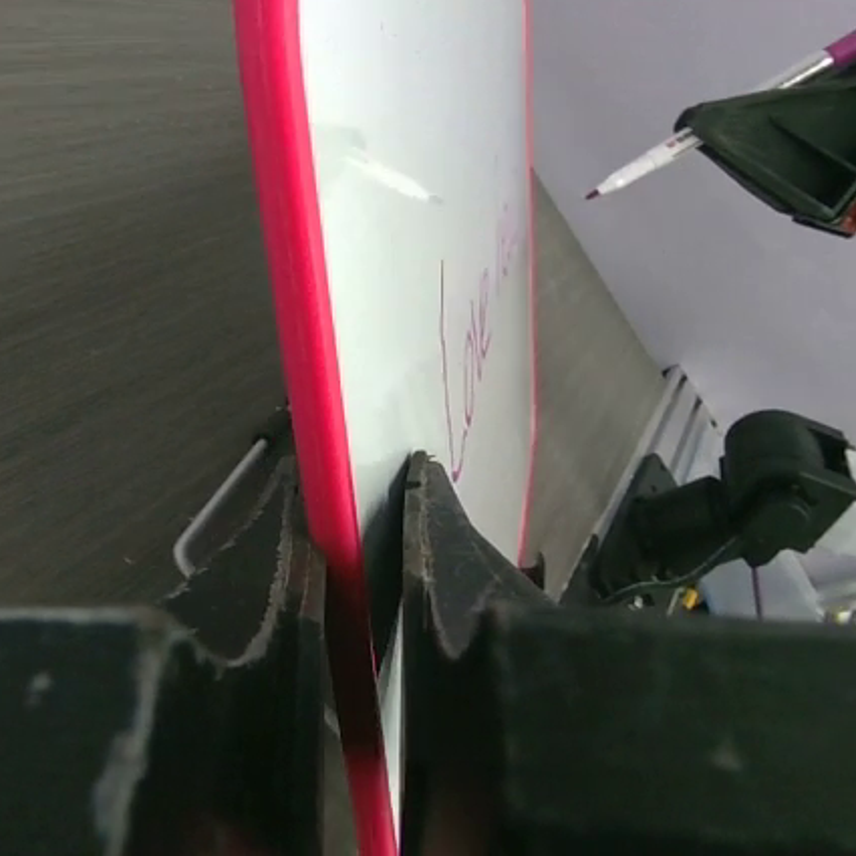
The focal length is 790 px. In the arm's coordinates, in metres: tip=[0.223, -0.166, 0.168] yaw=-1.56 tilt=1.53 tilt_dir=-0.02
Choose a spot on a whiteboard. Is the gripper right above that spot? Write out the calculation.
Whiteboard: pixel (379, 9)
Going straight down, the gripper lands at: (357, 473)
Gap right in the picture ≈ -0.044 m, after correcting for the viewing angle (in raw pixels, the point is right of the landing spot)
Gap up in the picture ≈ 0.041 m
Picture right, in the arm's axes = (cos(yaw), sin(yaw)) = (cos(-1.56), sin(-1.56)) = (0.011, -1.000)
Picture up, in the arm's axes = (-sin(yaw), cos(yaw)) = (1.000, 0.011)
Move = gap right × picture right + gap up × picture up = -0.044 × (0.011, -1.000) + 0.041 × (1.000, 0.011) = (0.041, 0.044) m
Goal = tip + move = (0.223, -0.166) + (0.041, 0.044) = (0.264, -0.122) m
Distance to move = √(0.041² + 0.044²) = 0.060 m
Lined up (within 0.02 m)? 0.060 ≥ 0.02, so no
